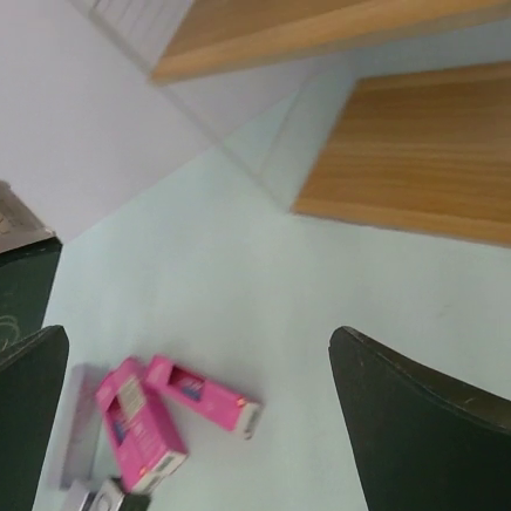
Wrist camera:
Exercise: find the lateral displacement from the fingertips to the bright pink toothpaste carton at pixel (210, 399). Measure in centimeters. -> right 1.1 cm
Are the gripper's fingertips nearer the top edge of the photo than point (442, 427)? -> yes
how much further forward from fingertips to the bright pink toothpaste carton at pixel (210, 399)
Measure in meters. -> 0.130 m
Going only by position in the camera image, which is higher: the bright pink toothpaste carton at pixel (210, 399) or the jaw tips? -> the jaw tips
